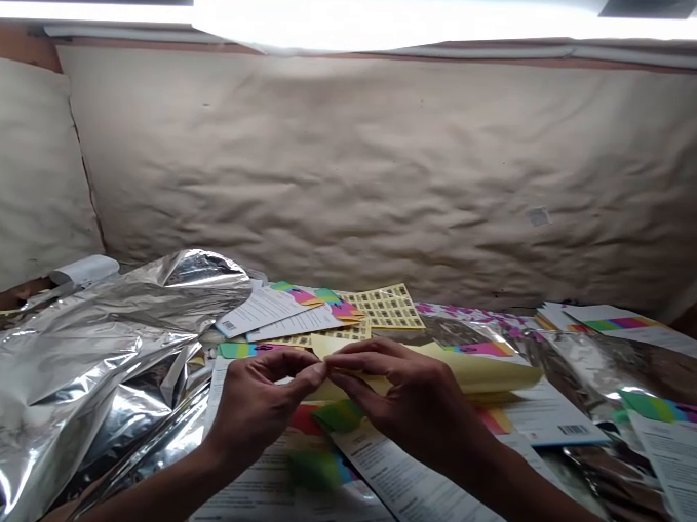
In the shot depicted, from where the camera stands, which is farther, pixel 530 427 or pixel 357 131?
pixel 357 131

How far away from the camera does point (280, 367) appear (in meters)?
0.295

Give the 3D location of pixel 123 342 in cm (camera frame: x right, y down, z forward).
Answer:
(-34.2, 16.5, 43.9)

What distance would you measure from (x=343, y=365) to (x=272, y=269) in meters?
0.448

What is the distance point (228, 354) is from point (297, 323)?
13.1cm

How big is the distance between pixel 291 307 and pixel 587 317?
544 mm

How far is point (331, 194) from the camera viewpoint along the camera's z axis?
23.47 inches

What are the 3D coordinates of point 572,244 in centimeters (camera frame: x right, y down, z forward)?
(39.1, -4.0, 64.7)

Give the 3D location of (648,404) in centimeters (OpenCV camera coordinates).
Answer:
(36.6, 23.8, 46.8)

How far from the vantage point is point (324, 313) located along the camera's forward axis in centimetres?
58.0

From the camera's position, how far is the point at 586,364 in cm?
56.9

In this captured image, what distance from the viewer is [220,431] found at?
0.769 feet

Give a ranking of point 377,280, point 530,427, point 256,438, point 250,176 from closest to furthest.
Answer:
point 256,438 < point 530,427 < point 250,176 < point 377,280

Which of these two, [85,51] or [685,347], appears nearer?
[85,51]

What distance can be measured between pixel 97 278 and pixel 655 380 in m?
0.937

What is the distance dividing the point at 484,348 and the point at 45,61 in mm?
941

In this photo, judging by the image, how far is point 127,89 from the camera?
485mm

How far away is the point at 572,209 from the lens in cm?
60.7

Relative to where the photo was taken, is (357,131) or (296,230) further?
(296,230)

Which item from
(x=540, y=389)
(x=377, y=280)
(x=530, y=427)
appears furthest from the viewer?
(x=377, y=280)

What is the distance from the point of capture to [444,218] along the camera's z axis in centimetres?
61.4

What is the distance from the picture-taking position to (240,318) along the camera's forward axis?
1.709 feet

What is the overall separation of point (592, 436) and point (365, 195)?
20.76 inches
